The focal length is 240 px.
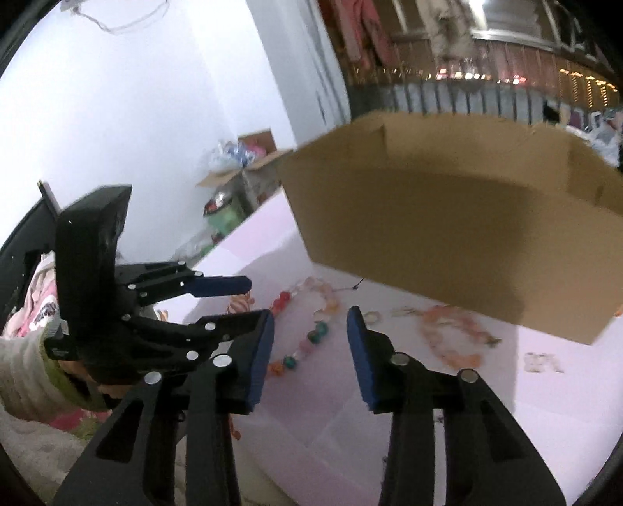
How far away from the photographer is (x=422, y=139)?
11.10 inches

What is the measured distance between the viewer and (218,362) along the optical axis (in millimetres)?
75

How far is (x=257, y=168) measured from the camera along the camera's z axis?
1157 mm

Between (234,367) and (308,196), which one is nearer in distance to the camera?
(234,367)

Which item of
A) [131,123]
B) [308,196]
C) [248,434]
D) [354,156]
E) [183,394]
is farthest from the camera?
[131,123]

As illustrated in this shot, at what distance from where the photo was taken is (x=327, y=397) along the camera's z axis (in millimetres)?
148

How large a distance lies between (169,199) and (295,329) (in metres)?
1.478

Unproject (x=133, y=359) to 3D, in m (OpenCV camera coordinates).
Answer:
(-0.098, 0.057, 0.098)

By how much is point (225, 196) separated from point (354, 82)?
6.147 ft

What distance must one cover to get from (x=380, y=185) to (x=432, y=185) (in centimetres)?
3.5

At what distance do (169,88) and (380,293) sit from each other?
1.662 m

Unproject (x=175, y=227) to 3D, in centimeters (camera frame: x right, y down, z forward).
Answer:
(-88.4, -20.4, 139.3)

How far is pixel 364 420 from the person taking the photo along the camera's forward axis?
0.127 metres

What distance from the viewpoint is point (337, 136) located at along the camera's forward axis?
0.237 m

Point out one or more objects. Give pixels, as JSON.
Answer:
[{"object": "pale pink bead bracelet", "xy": [452, 335]}]

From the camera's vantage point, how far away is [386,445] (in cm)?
10.9

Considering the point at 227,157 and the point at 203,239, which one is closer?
the point at 227,157

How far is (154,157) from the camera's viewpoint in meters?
1.143
